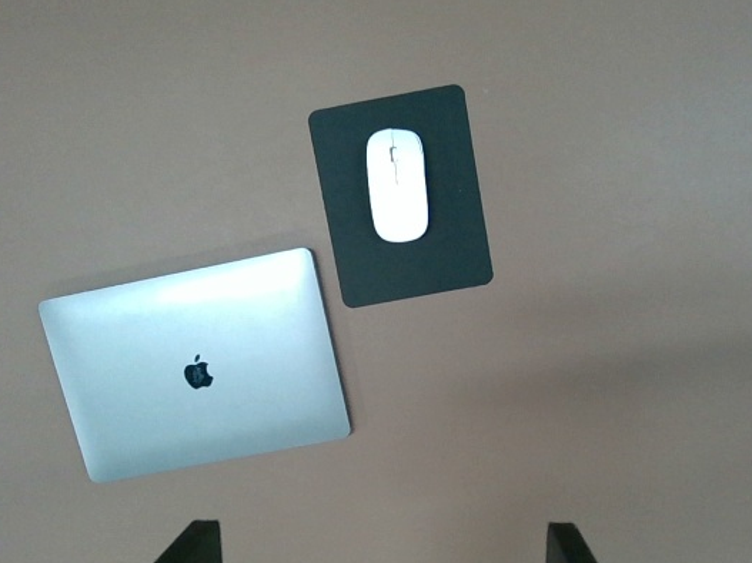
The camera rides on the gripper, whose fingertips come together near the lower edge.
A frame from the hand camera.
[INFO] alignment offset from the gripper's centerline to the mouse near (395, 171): left 13 mm and up 197 mm
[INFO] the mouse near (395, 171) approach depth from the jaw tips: 403 mm
